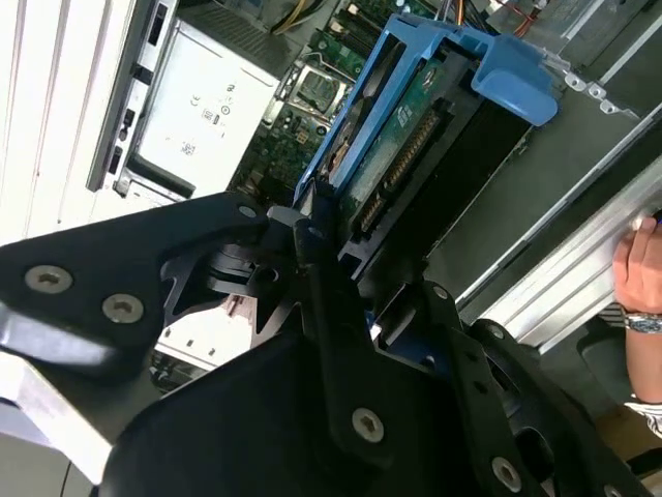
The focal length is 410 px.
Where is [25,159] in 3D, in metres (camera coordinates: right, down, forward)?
(-0.389, -0.111, 0.519)

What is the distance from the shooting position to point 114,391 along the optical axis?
64 mm

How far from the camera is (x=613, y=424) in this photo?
2.061m

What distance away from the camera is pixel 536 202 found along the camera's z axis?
1.203 ft

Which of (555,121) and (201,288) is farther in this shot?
(555,121)

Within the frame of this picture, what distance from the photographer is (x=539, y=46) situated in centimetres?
31.2

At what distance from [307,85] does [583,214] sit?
11.31 inches

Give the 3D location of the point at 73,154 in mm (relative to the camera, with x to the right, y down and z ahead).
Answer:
(-320, -115, 511)

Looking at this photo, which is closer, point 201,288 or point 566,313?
point 201,288

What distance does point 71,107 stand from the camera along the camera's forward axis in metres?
0.477

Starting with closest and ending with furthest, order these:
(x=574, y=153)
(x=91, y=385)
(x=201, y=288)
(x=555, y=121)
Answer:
(x=91, y=385) < (x=201, y=288) < (x=574, y=153) < (x=555, y=121)

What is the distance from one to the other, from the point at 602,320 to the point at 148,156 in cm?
77.7

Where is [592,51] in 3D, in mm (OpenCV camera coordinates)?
(264, -196, 407)

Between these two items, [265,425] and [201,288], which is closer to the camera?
[265,425]

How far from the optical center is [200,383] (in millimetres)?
66

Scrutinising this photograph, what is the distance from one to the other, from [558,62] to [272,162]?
29.8cm

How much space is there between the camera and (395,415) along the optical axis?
0.230ft

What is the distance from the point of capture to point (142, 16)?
0.263 m

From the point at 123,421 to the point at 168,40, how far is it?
0.288 metres

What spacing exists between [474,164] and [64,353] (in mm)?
101

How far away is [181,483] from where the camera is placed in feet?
0.172

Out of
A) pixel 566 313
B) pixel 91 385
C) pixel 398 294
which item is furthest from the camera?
pixel 566 313

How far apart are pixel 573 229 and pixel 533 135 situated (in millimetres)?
153
